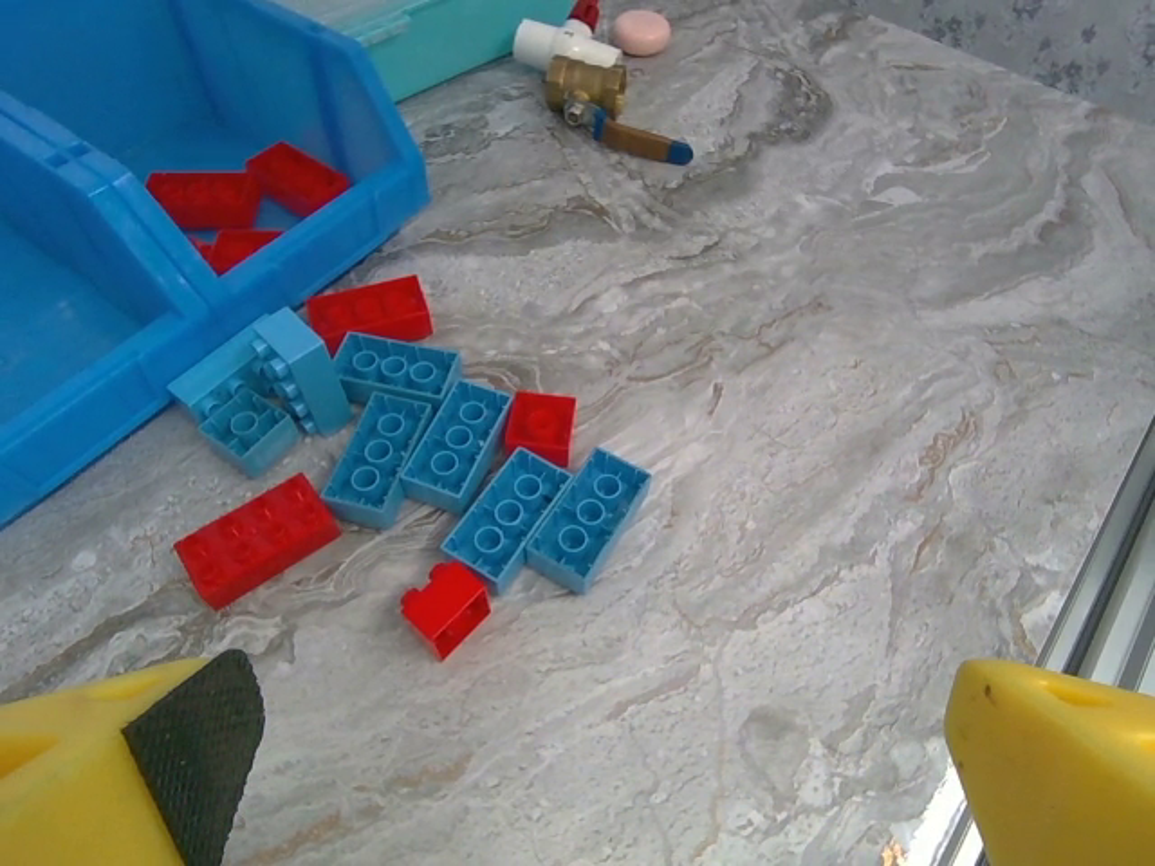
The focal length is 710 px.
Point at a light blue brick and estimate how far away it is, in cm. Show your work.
Location: (491, 536)
Edges: (473, 569), (550, 462)
Size in pixels = √((550 − 473)² + (569 − 462)²) = 132 px
Physical size ≈ 6.3 cm
Depth = focal length × physical size ÷ size in pixels = 710 × 6.3 ÷ 132 = 33.9 cm
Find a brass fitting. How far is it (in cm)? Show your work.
Location: (571, 80)
Edges: (545, 83), (624, 91)
Size in pixels = √((624 − 545)² + (91 − 83)²) = 79 px
Physical size ≈ 5.9 cm
Depth = focal length × physical size ÷ size in pixels = 710 × 5.9 ÷ 79 = 53.0 cm
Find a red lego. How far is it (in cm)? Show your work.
Location: (286, 524)
Edges: (238, 507), (276, 574)
Size in pixels = √((276 − 238)² + (574 − 507)²) = 77 px
Physical size ≈ 3.6 cm
Depth = focal length × physical size ÷ size in pixels = 710 × 3.6 ÷ 77 = 33.2 cm
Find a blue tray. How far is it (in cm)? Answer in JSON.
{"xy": [118, 89], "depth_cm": 46.5}
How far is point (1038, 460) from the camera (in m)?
0.381
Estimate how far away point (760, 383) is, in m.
0.403
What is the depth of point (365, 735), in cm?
29.2
